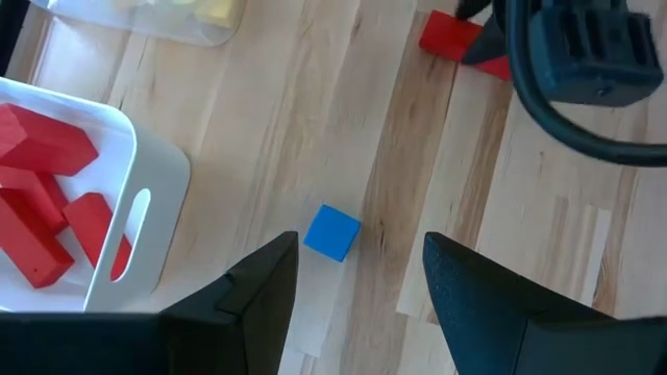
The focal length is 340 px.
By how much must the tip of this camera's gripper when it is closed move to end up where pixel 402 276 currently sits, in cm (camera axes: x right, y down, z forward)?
(3.9, 4.5, 14.1)

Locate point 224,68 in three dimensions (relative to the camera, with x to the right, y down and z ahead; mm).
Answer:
(-91, -100, 274)

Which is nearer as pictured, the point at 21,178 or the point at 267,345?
the point at 267,345

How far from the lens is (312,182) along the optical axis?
26.1 centimetres

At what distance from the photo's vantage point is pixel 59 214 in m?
0.252

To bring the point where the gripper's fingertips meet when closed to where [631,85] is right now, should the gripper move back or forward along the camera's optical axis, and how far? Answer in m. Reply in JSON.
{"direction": "forward", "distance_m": 0.026}

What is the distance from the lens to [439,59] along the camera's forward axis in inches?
10.37

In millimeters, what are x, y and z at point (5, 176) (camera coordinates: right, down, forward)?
(-249, -11, 252)

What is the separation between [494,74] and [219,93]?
0.712ft

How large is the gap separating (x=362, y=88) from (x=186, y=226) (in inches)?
6.93

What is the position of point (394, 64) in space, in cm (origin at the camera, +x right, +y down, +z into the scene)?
(4.6, -10.0, 26.5)

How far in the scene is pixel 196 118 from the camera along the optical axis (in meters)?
0.271

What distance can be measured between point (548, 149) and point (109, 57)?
36.1 cm

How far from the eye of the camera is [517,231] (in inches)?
9.75

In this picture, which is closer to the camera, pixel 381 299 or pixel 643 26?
pixel 643 26

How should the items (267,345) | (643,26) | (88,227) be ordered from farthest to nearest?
(88,227), (643,26), (267,345)

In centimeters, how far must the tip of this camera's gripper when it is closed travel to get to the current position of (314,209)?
15.2

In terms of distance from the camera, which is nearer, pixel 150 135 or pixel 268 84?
pixel 150 135

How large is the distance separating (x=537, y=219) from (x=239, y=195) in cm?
22.6

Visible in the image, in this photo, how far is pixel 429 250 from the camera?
102mm

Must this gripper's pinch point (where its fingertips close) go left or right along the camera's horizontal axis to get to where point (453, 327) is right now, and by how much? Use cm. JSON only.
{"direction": "right", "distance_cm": 2.1}

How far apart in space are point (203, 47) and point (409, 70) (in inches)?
6.64

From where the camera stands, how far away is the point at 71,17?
0.941ft

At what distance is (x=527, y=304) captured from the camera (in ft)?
0.208

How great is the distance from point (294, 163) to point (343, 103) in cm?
6.0

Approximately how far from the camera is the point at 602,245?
24.3 centimetres

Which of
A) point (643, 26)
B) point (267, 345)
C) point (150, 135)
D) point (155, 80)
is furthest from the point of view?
point (155, 80)
